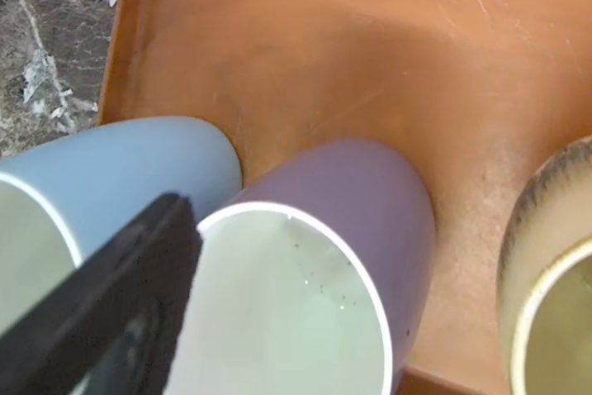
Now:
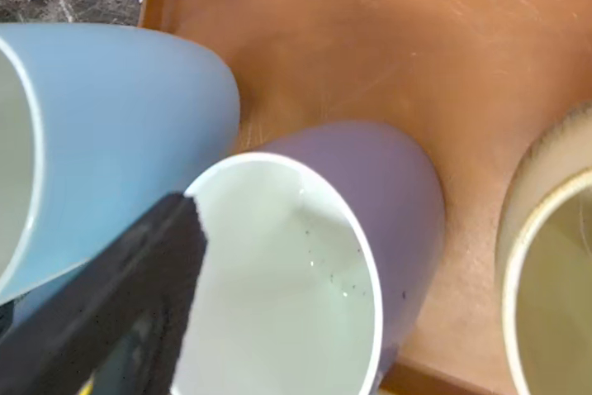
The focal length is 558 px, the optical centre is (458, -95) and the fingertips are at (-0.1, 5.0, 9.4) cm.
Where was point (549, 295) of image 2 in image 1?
[544, 319]
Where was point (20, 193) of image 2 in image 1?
[18, 235]
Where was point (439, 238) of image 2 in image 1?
[431, 255]
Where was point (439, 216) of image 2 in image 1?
[431, 233]
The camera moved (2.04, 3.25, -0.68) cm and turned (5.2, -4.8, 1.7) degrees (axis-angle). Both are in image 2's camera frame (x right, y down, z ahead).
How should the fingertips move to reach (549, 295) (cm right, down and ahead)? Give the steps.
Match in image 1: (544, 319)
Lens distortion: small
With the camera's turn undone = (544, 319) rotated by (-5.2, 4.8, -1.7) degrees = (616, 409)
Disparity in y = 409 − 295 = 114 px
Pixels from centre = 409 − (-95) = 504 px
Depth = (focal length × move down − pixels from centre × move ahead) / disparity = (558 × 3.25 − 504 × (-0.68)) / 114 = (1813.5 − (-342.72)) / 114 = 2156.22 / 114 = 18.9 cm
Right of the camera ≈ 3.1 cm
Down from the camera ≈ 12.4 cm
From the fingertips = (right, down, depth) − fingertips = (3.1, 12.4, 18.9) − (-0.1, 5.0, 9.4) = (3.2, 7.4, 9.5) cm
Is that point where the fingertips would close? no
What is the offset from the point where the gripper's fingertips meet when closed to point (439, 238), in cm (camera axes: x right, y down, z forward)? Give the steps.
Match in image 1: (431, 255)
Lens distortion: small
With the camera's turn undone = (431, 255) rotated by (-5.2, 4.8, -1.7) degrees = (489, 330)
Disparity in y = 330 − 238 = 92 px
Pixels from centre = 330 − (-95) = 425 px
Depth = (focal length × move down − pixels from centre × move ahead) / disparity = (558 × 3.25 − 425 × (-0.68)) / 92 = (1813.5 − (-289)) / 92 = 2102.5 / 92 = 22.9 cm
Right of the camera ≈ -0.8 cm
Down from the camera ≈ 12.8 cm
From the fingertips = (right, down, depth) − fingertips = (-0.8, 12.8, 22.9) − (-0.1, 5.0, 9.4) = (-0.7, 7.8, 13.5) cm
Is that point where the fingertips would close? no
